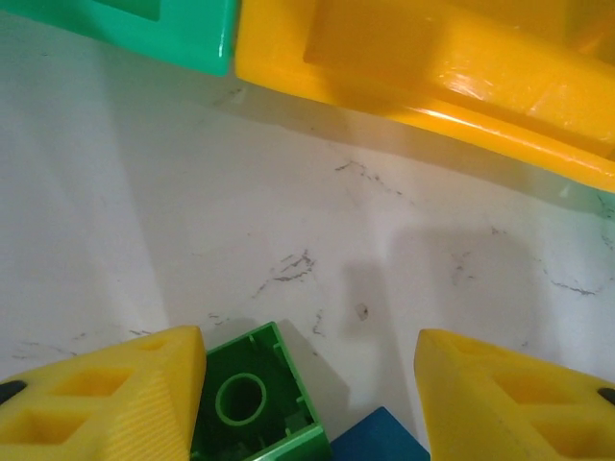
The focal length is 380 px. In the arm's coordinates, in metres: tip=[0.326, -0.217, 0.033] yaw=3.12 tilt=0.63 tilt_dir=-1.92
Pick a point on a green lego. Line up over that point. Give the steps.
Green lego: at (284, 423)
Going straight down, the gripper lands at: (293, 329)
Offset right in the image: about -0.007 m
Offset up in the image: about -0.016 m
Image right, in the arm's axes = (cos(yaw), sin(yaw)) = (cos(3.12), sin(3.12)) = (-1.000, 0.022)
Image up, in the arm's axes = (-sin(yaw), cos(yaw)) = (-0.022, -1.000)
Move = offset right * image right + offset up * image up = -0.007 * (-1.000, 0.022) + (-0.016) * (-0.022, -1.000) = (0.007, 0.016) m
New position = tip + move = (0.326, -0.217) + (0.007, 0.016) = (0.333, -0.201) m
Length of the move = sqrt(0.007^2 + 0.016^2) = 0.017 m
Lined up before moving (within 0.02 m)? 0.017 < 0.02, so yes
